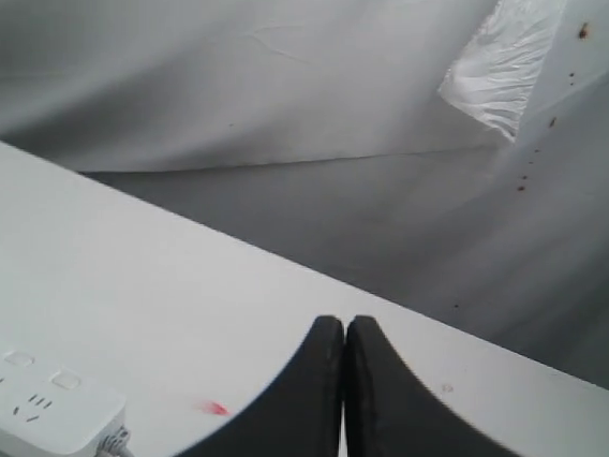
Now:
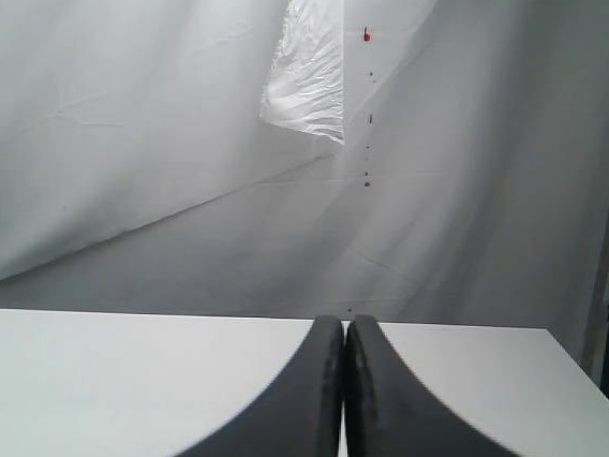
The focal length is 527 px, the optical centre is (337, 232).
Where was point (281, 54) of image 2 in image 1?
[484, 31]
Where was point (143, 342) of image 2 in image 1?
[267, 284]
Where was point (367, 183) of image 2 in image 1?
[521, 188]
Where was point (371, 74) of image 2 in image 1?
[572, 75]
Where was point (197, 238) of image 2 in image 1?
[336, 189]
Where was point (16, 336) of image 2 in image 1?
[165, 240]
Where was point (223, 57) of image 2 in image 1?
[421, 18]
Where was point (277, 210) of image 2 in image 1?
[420, 187]
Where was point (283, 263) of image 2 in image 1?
[409, 239]
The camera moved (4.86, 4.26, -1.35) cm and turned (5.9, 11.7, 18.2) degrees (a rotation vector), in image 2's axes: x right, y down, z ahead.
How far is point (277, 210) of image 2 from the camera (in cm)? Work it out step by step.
Same point in image 1: (420, 187)
Lens distortion: small
Corrected for the turn = (420, 187) rotated by (-5.9, -11.7, -18.2) degrees = (304, 234)
Parallax in x = 304 - 277 = 27 px
Pixels from centre = 304 - 337 = -33 px
Depth = (focal length * move right - pixels from centre * move ahead) / parallax = (527 * 4.86 - (-33) * (-1.35)) / 27 = (2561.22 - 44.55) / 27 = 2516.67 / 27 = 93.2 cm
